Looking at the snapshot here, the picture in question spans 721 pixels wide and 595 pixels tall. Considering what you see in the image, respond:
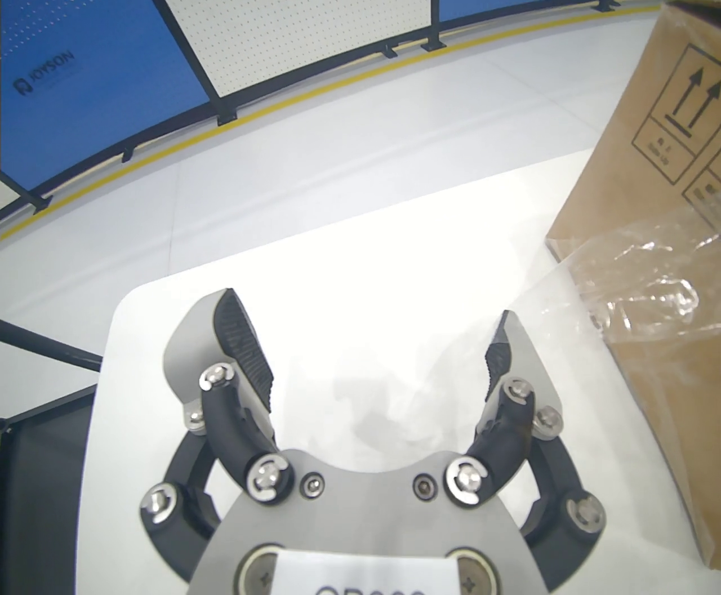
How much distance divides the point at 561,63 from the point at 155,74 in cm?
232.4

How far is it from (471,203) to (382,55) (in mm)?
2171

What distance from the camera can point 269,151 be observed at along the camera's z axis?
1.436 meters

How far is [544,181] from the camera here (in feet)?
0.837

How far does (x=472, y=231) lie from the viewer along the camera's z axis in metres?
0.243

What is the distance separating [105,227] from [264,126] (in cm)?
104.0

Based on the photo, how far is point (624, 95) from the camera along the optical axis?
12.2cm

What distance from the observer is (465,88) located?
1.430 metres

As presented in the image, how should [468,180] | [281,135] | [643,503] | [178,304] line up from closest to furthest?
[643,503]
[178,304]
[468,180]
[281,135]

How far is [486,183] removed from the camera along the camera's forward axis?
0.267 metres

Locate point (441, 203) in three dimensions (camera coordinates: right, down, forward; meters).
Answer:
(0.073, -0.092, 0.264)

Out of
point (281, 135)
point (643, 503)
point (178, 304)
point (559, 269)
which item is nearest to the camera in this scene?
point (643, 503)

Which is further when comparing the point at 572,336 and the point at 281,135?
the point at 281,135

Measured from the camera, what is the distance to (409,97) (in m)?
1.473

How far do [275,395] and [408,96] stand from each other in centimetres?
178.4

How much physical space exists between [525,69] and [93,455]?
87.30 inches

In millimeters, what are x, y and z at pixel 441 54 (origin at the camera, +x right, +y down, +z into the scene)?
(473, -1566, 1653)

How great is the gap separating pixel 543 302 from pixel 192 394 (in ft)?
0.741

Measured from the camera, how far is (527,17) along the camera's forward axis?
176.4cm

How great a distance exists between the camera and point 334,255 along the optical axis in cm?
25.8

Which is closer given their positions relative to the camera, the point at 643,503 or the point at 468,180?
the point at 643,503

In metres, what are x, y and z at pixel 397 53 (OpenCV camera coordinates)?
(0.200, -1.656, 1.748)

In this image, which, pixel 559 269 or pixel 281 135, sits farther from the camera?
pixel 281 135
